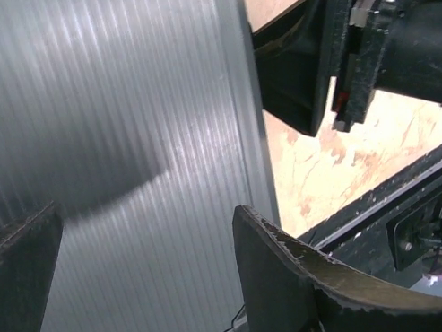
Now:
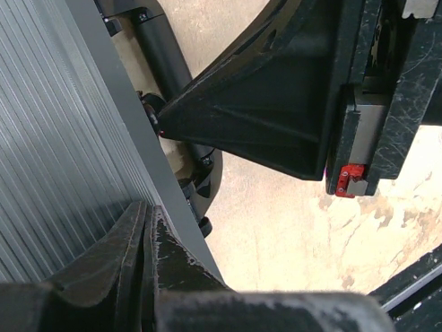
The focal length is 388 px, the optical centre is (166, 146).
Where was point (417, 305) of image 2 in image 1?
[357, 234]
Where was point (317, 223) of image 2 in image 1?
[285, 156]
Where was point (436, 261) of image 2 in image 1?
[374, 200]
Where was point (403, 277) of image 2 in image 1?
[347, 212]
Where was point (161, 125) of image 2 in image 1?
moved
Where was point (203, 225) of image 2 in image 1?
hidden
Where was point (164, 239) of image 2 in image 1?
on the gripper
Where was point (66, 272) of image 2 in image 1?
on the gripper
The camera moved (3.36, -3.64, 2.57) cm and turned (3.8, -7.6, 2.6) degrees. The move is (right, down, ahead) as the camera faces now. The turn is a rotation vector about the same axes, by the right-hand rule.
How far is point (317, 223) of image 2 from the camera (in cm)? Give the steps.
Match in image 1: (285, 156)
Lens distortion: small
With the camera's turn undone = (285, 156) rotated by (-3.8, 7.6, -2.6) degrees = (346, 176)
Disparity in y = 176 - 223 = -47 px
Pixels from centre = 176 - 146 = 30 px
Depth = (focal length * move down - pixels from centre * move ahead) / disparity = (388 * (-3.64) - 30 * 2.57) / (-47) = (-1412.32 - 77.1) / (-47) = -1489.42 / (-47) = 31.7 cm
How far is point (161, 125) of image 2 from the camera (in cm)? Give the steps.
Match in image 1: it moved, so can't triangulate
Depth by eye ~ 18.4 cm
